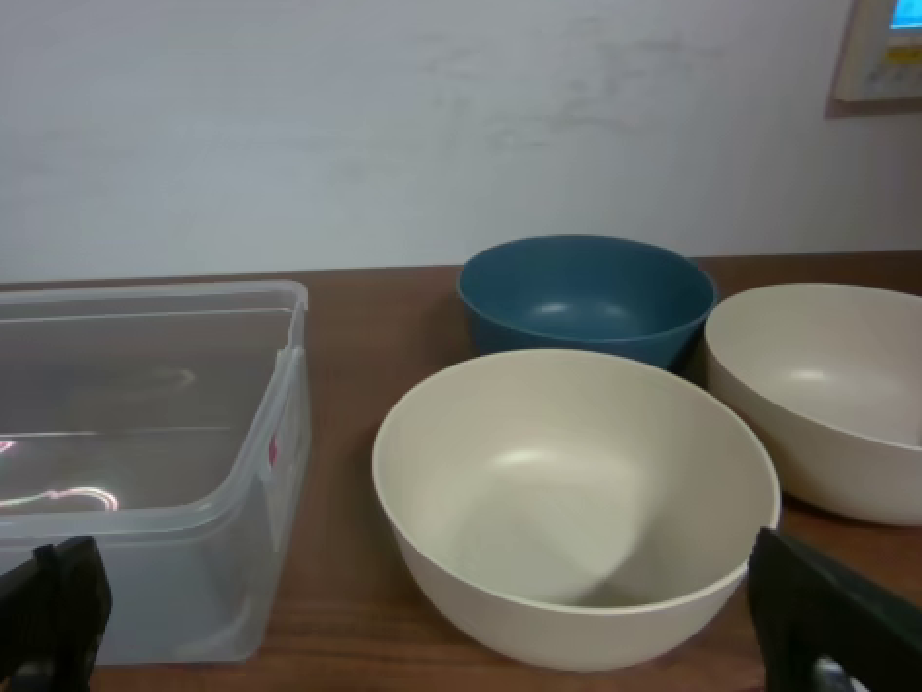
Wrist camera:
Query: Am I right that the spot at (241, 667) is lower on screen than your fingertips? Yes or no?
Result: Yes.
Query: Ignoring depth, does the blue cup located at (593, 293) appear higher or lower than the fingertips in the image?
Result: The blue cup located at (593, 293) is higher in the image.
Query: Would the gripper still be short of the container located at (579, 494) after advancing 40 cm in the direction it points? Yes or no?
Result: No
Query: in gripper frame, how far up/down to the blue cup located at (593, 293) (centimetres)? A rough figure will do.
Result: Move the gripper 11 cm down.
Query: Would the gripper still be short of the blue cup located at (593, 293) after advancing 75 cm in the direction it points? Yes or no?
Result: No
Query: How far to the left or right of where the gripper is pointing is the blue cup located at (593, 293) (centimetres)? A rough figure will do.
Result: Close to 14 cm right.
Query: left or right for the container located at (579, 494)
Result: Going by the photo, right.
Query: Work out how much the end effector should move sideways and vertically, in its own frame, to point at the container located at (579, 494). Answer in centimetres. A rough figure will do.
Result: Go 9 cm right and 15 cm down.
